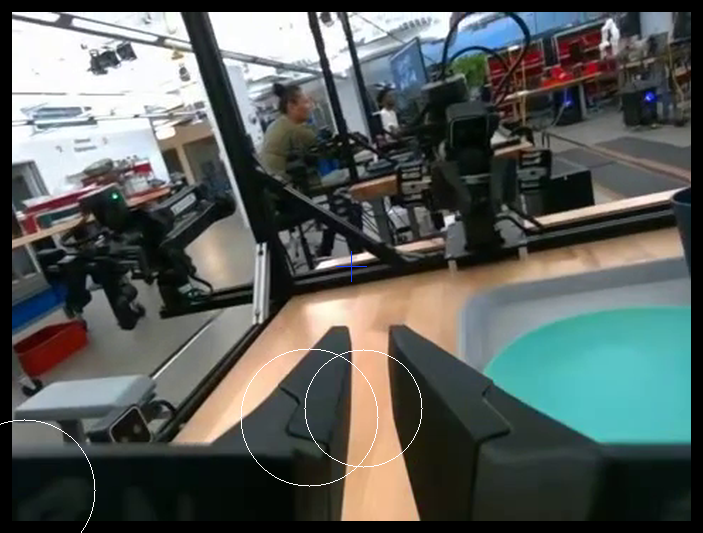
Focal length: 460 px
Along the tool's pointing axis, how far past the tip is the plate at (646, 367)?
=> 22.6 cm.
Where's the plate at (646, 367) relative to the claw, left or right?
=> Right.
